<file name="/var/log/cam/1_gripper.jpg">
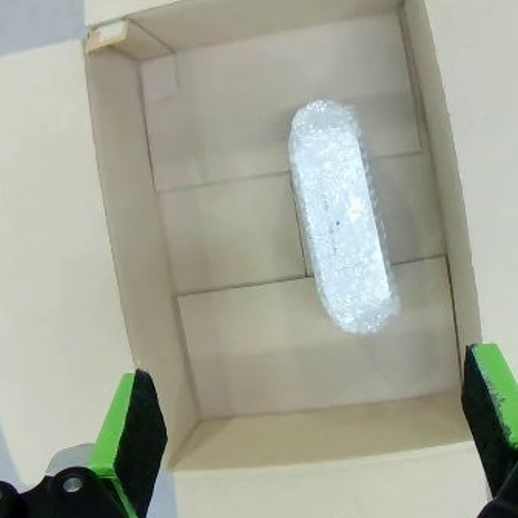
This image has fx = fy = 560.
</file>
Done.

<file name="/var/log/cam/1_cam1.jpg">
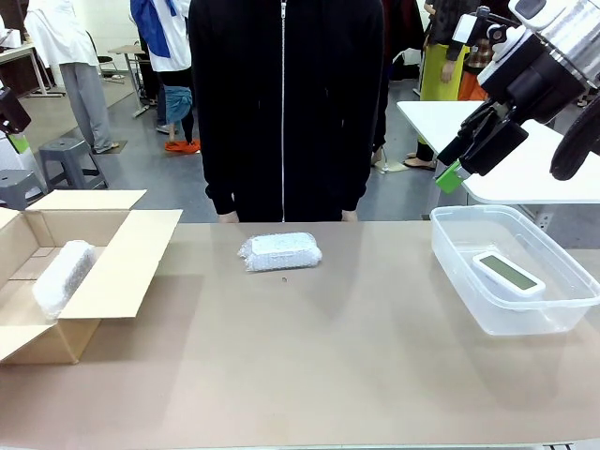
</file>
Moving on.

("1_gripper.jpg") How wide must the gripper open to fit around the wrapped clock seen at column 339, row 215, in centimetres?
In reality, the wrapped clock seen at column 339, row 215 is 5.3 centimeters wide.
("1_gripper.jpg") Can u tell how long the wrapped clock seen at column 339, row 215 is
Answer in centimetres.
In real life, the wrapped clock seen at column 339, row 215 is about 17.6 centimeters long.
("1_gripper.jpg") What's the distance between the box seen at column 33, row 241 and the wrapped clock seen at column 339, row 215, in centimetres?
Measured in 3D, the distance from the box seen at column 33, row 241 to the wrapped clock seen at column 339, row 215 is 22.8 centimeters.
